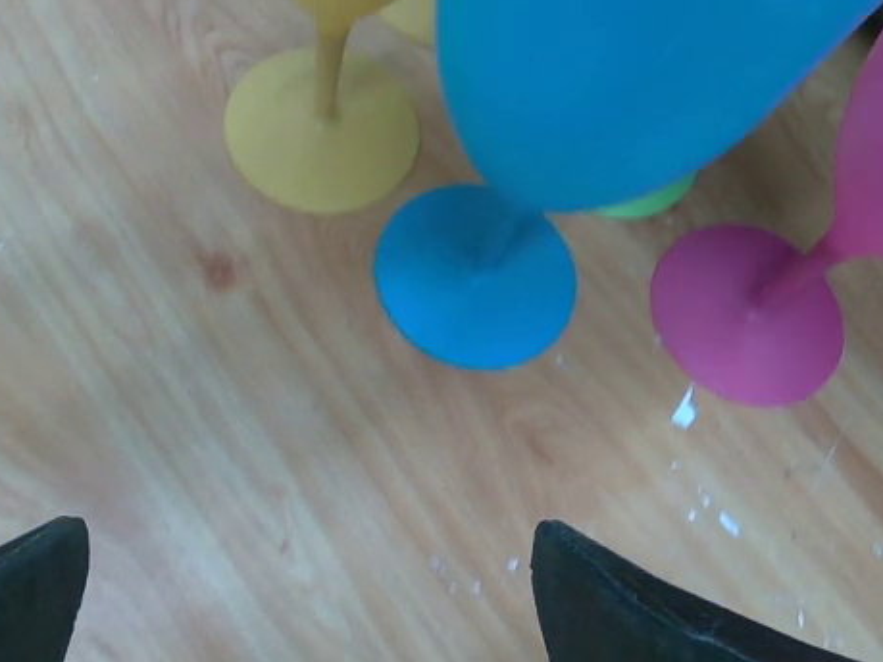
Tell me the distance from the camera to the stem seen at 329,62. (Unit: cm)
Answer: 24.7 cm
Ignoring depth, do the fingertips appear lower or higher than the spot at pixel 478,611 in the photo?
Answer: higher
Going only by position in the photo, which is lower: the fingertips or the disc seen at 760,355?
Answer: the fingertips
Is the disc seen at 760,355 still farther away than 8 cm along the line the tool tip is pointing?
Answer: yes
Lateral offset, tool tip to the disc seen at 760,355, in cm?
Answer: right by 16.2 cm
